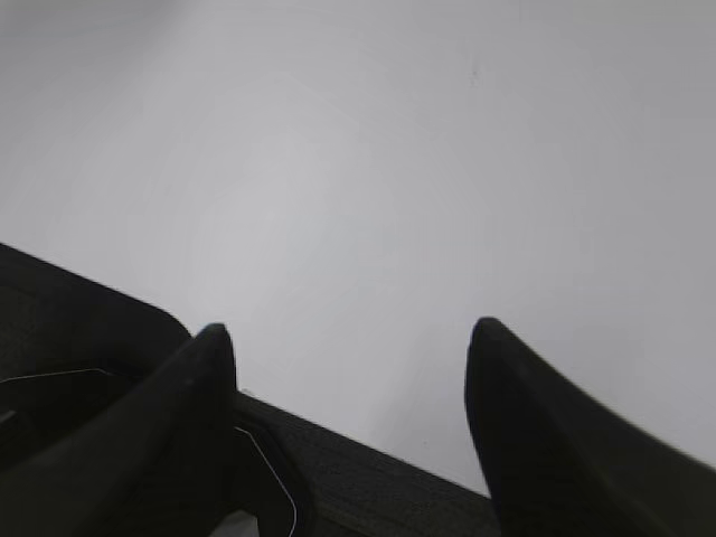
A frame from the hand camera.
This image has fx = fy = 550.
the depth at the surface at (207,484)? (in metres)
approx. 0.101 m
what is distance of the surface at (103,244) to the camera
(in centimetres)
approx. 31.4 cm
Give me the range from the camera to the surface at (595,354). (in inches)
approx. 11.9 in
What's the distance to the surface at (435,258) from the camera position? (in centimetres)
approx. 31.5 cm
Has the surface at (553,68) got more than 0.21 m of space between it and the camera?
yes
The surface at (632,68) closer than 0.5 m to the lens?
yes
